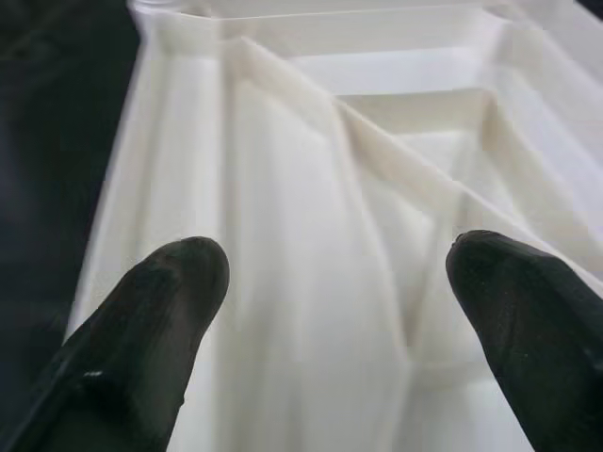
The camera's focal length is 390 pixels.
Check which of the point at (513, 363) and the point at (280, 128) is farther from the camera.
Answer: The point at (280, 128) is further.
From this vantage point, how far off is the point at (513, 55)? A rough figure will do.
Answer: Looks like 0.27 m.
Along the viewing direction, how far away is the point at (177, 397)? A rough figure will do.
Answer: It's roughly 0.07 m from the lens.
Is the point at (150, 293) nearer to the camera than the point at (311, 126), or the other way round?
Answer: The point at (150, 293), it seems.
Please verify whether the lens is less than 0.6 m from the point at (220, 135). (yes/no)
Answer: Yes
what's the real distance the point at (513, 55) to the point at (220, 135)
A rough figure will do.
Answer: It comes to 0.21 m.
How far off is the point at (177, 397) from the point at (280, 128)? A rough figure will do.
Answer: Around 0.18 m, point to point.
